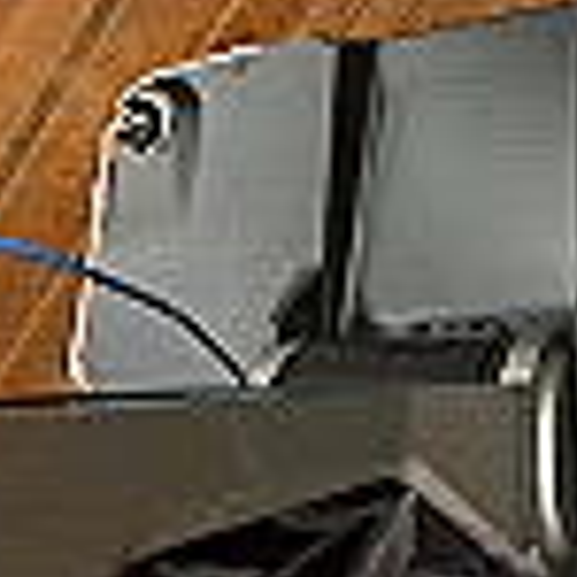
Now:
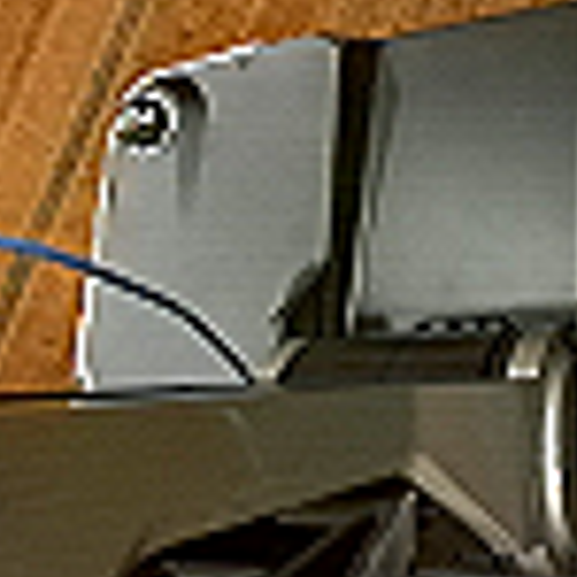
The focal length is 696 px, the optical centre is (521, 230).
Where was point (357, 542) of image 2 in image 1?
on the gripper
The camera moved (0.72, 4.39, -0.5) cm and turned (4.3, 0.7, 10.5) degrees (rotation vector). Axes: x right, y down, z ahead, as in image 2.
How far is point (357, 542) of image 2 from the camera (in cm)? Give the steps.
Match in image 1: it moves with the camera, so can't triangulate
Estimated depth ≈ 12.3 cm
